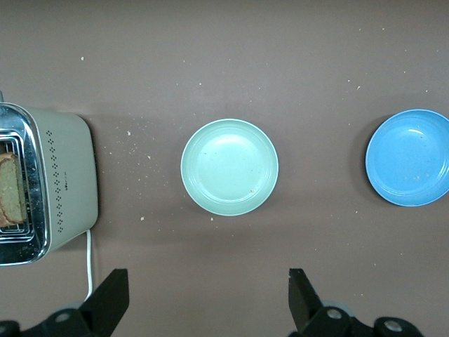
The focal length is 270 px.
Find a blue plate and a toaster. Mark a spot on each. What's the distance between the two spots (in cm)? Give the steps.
Blue plate: at (407, 152), depth ≈ 56.0 cm
Toaster: at (50, 142), depth ≈ 42.9 cm
Gap in the image plane ≈ 65.6 cm
Depth gap = 56.0 − 42.9 = 13.1 cm
Distance = √(gap in the image plane² + depth gap²) = √(65.6² + 13.1²) = 66.9 cm
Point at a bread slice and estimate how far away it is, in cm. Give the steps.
Position in the image: (12, 212)
Edges: (12, 153), (12, 224)
Size in pixels = 224 − 153 = 71 px
Real size ≈ 10.3 cm
Distance = focal length × real size ÷ size in pixels = 270 × 10.3 ÷ 71 = 39.2 cm
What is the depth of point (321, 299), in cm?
60.8
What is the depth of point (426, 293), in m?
0.603
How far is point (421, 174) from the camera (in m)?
0.563
